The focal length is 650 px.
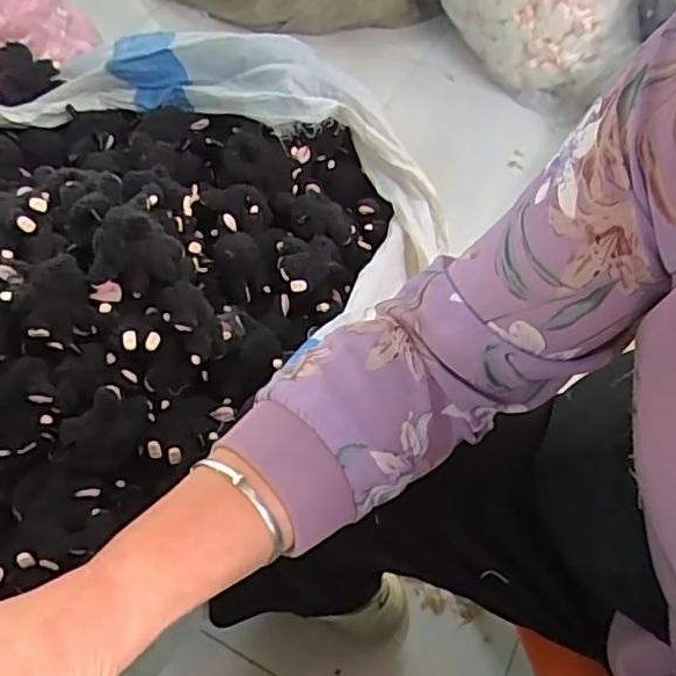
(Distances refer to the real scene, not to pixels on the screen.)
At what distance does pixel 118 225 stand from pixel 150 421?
252mm

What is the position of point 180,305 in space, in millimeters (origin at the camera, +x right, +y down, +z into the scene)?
(-209, -43, 867)

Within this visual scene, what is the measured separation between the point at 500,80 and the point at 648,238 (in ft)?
3.784

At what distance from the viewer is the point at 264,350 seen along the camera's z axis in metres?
0.892

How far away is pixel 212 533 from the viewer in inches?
11.94

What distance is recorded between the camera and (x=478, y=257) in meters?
0.363

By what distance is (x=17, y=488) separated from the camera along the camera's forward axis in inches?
30.41

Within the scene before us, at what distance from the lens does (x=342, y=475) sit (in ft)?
1.135

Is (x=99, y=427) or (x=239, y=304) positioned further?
(x=239, y=304)

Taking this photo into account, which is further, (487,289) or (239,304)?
(239,304)

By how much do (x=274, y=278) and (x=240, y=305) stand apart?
0.091 m

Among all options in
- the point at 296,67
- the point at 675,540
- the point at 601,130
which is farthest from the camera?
the point at 296,67

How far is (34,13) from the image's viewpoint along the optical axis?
1104 millimetres

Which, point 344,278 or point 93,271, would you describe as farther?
point 344,278

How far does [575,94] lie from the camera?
1.301m

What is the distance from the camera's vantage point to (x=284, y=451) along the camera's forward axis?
0.336 metres

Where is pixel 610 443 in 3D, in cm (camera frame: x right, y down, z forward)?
(17.4, 6.7, 41.2)

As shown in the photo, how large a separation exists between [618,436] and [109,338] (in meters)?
0.634

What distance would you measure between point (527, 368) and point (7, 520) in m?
0.666

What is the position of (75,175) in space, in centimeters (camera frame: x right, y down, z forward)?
(-36.6, -22.7, 91.8)

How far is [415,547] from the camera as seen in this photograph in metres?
0.482

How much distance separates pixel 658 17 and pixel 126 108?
3.183 ft

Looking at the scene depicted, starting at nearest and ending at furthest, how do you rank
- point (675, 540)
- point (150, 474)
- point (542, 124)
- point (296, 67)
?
point (675, 540) → point (150, 474) → point (296, 67) → point (542, 124)
